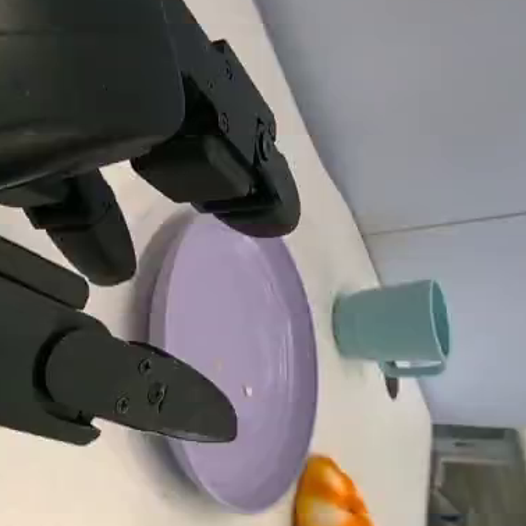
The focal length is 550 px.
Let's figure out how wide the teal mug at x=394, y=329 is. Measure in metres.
The teal mug at x=394, y=329: about 0.111 m.
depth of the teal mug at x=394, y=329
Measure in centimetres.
Estimated at 51.0 cm.
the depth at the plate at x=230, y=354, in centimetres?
Close to 37.8 cm.
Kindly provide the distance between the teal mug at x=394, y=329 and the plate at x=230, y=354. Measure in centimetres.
About 21.0 cm.
